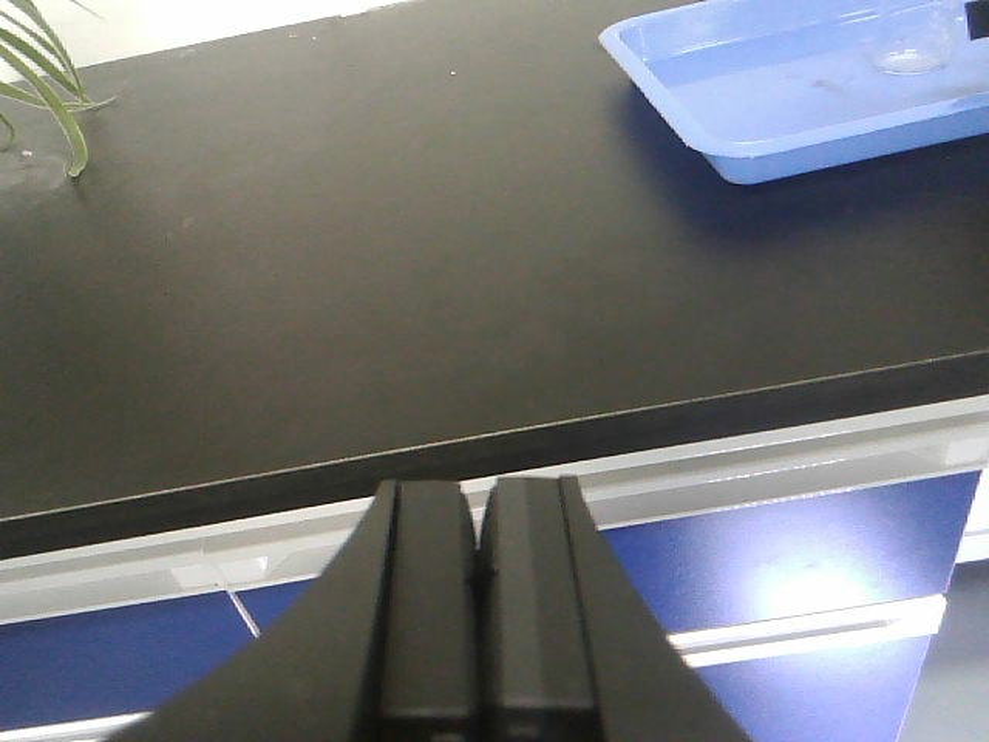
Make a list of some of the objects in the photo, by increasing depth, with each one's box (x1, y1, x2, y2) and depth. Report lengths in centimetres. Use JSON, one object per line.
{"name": "blue plastic tray", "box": [600, 0, 989, 184], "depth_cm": 49.9}
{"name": "clear glass cup", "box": [872, 0, 960, 74], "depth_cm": 52.4}

